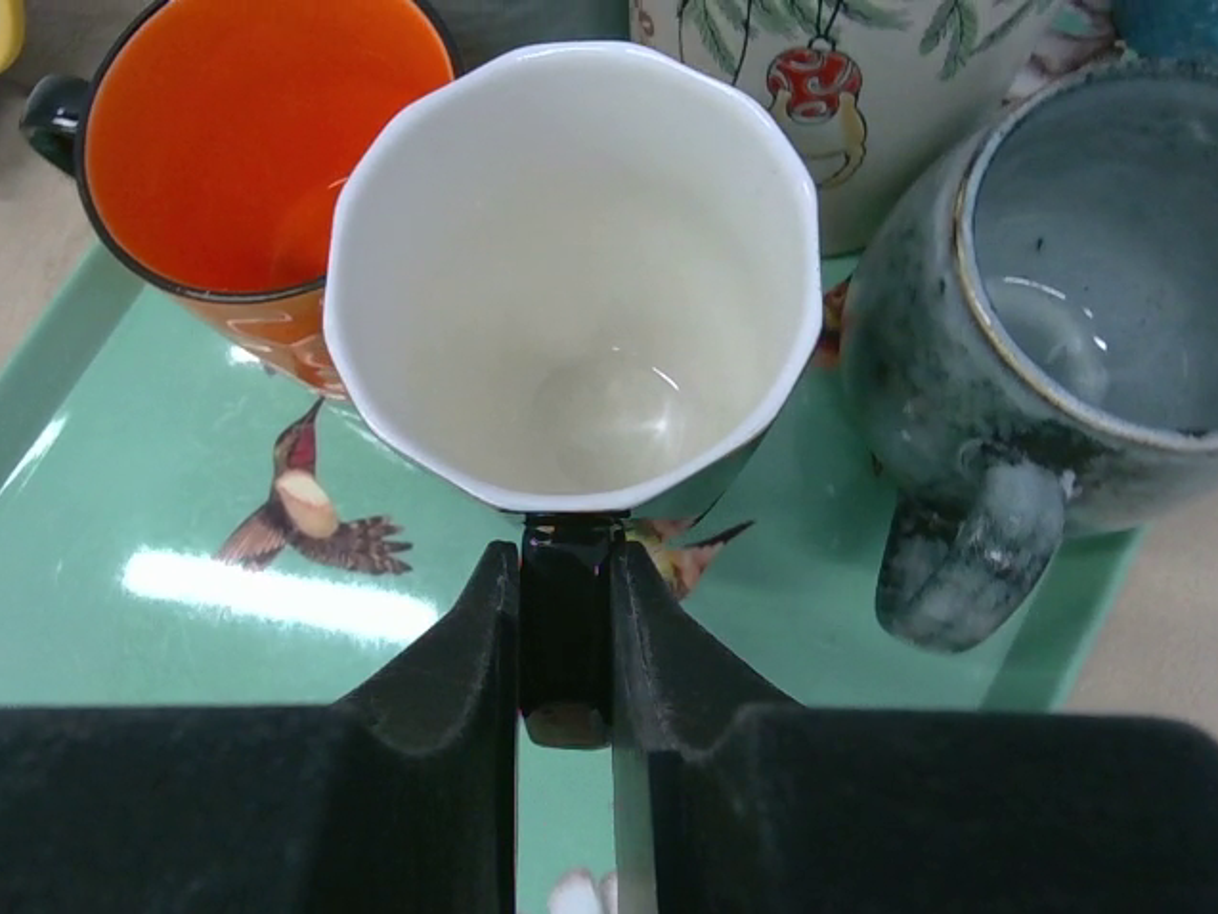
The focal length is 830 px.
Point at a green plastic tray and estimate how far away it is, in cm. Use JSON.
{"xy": [46, 591], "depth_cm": 25.2}
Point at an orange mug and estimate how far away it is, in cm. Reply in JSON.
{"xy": [209, 138], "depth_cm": 20.7}
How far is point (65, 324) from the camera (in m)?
0.260
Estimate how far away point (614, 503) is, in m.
0.124
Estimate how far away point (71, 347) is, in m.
0.263
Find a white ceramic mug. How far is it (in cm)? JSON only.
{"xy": [576, 276], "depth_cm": 17.3}
